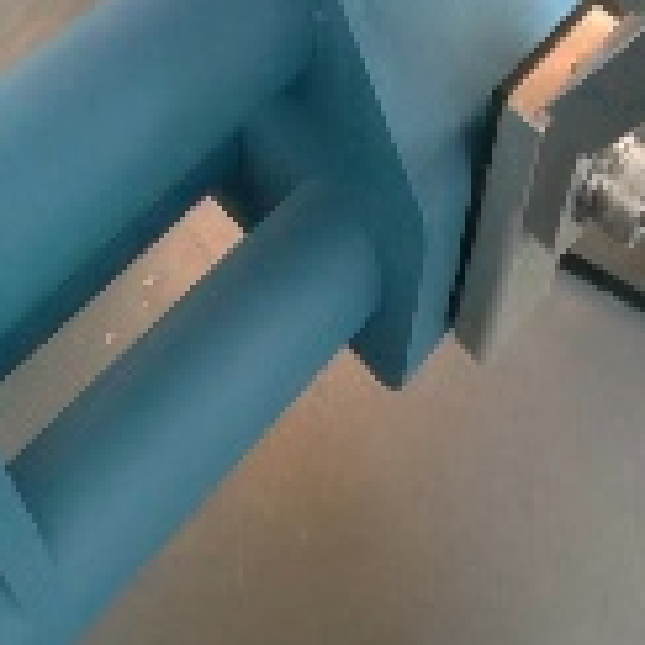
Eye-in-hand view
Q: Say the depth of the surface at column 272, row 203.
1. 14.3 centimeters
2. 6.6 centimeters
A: 1. 14.3 centimeters
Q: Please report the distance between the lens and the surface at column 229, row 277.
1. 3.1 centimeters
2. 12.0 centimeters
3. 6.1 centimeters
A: 2. 12.0 centimeters
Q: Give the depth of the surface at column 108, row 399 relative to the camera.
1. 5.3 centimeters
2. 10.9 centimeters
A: 2. 10.9 centimeters
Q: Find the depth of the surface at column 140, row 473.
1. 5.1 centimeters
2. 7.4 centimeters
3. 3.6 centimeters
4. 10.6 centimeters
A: 4. 10.6 centimeters
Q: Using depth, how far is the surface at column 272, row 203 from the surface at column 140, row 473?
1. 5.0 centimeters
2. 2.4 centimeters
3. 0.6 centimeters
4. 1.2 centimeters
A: 1. 5.0 centimeters
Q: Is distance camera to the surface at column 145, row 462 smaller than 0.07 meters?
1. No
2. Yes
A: 1. No
